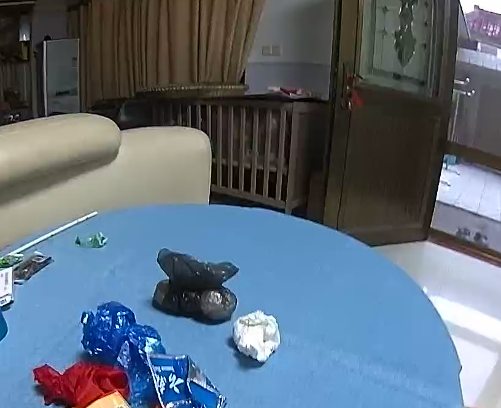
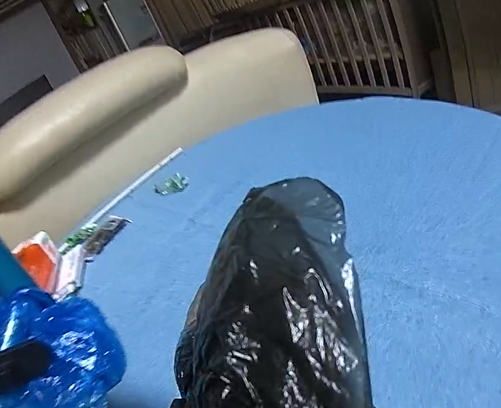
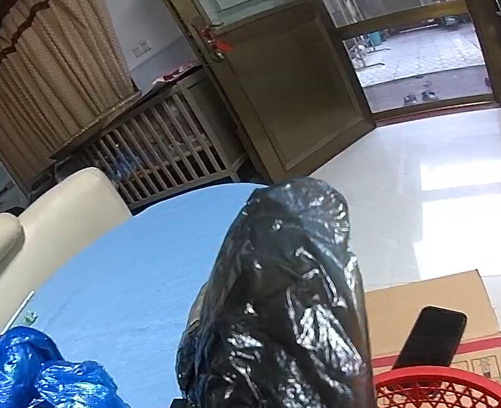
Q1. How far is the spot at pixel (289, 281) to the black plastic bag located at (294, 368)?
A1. That's roughly 1.8cm.

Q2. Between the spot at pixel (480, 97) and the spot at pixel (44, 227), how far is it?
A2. About 280.0cm apart.

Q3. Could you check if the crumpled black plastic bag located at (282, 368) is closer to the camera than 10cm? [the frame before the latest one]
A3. yes

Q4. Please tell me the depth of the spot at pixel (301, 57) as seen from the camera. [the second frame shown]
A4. I'd estimate 104.1cm.

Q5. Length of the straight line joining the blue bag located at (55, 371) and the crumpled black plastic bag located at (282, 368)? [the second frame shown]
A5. It comes to 12.2cm.

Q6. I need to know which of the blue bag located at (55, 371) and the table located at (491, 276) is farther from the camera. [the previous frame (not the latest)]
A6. It would be the table.

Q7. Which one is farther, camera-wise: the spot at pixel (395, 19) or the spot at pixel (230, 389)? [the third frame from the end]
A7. the spot at pixel (395, 19)

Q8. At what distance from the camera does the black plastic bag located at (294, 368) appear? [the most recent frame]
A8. 6.8cm.

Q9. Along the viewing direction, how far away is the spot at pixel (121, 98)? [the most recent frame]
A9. Estimated at 316.7cm.

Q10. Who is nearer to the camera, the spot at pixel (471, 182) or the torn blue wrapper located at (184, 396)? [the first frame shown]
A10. The torn blue wrapper located at (184, 396), it seems.

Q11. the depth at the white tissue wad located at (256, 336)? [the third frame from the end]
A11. 40.4cm or so.

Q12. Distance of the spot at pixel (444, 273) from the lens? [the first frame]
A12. Depth: 211.7cm.

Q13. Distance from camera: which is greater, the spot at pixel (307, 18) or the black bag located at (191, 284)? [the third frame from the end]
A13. The spot at pixel (307, 18) is further away.

